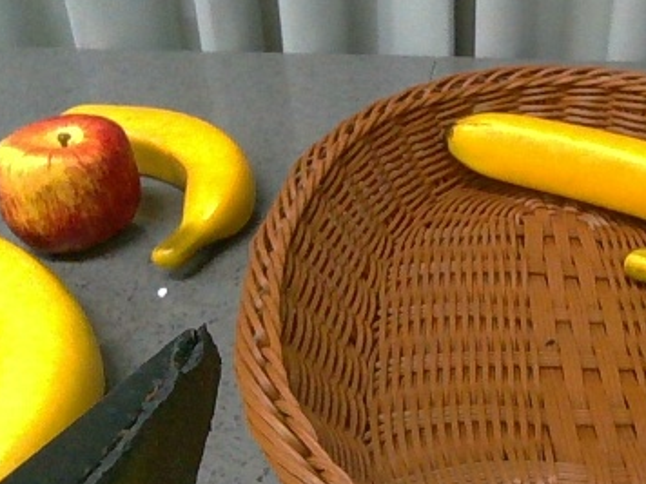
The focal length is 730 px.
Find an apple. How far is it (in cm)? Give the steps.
Pixel: (68, 180)
Endpoints: (50, 119), (83, 249)
Size in the image = √((83 - 50)² + (249 - 119)²) = 134 px
Actual size ≈ 7.1 cm
Depth = focal length × actual size / size in the image = 730 × 7.1 / 134 = 38.7 cm
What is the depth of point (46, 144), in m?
0.368
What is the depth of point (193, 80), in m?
0.605
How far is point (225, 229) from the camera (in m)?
0.383
